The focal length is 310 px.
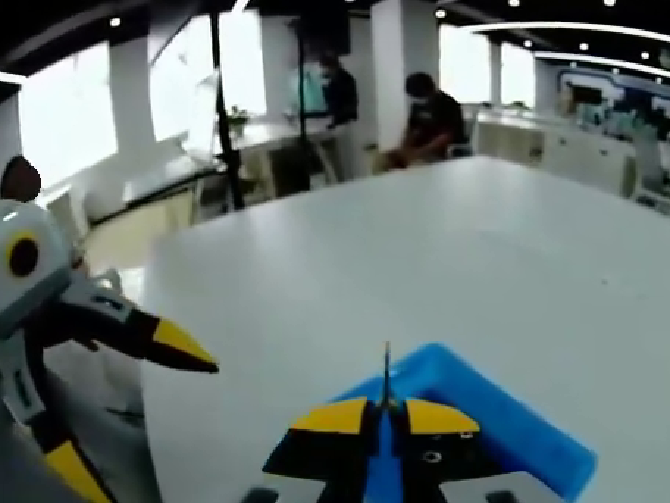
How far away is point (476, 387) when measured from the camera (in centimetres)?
20.3

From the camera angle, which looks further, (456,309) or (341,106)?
(341,106)

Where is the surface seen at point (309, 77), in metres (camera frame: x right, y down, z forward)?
(-0.194, -1.080, 1.729)

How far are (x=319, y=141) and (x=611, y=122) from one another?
179.86 inches

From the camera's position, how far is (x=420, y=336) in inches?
12.65

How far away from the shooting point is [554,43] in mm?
3740

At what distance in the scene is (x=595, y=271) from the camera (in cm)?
36.4

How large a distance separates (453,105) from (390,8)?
93.70 inches

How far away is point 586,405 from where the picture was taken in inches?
7.52

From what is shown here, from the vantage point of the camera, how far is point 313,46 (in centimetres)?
157.7

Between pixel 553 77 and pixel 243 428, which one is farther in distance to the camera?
pixel 553 77

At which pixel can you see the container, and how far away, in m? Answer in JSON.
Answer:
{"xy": [512, 443], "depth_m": 0.175}

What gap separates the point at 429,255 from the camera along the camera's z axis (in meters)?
0.469

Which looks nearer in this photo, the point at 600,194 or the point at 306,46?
the point at 600,194

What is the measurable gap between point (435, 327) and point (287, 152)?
2505 millimetres

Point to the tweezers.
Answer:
(387, 374)

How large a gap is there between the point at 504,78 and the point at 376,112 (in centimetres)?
286.5

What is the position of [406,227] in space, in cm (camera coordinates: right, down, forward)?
(13.2, -4.5, 56.6)

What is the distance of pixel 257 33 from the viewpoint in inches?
132.30
